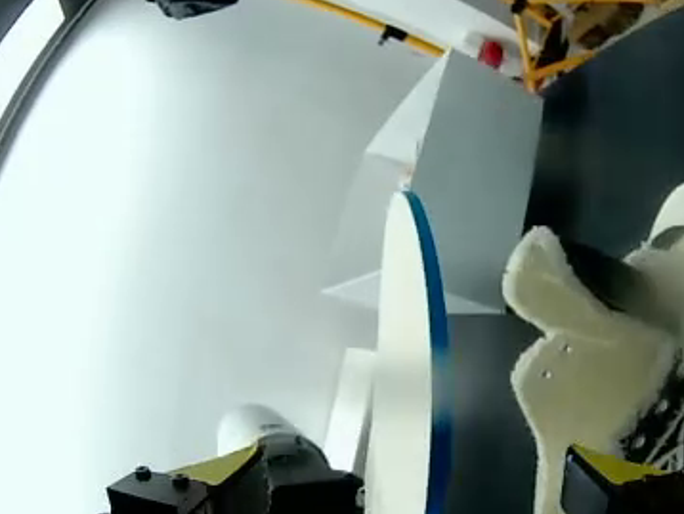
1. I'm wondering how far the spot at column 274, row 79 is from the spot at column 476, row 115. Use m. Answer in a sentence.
Measured point to point, the spot at column 476, row 115 and the spot at column 274, row 79 are 1.52 m apart.
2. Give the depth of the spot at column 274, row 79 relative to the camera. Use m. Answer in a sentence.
In camera coordinates, the spot at column 274, row 79 has a depth of 1.71 m.
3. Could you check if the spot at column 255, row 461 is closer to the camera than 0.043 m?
No.
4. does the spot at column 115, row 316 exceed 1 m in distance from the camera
Yes.
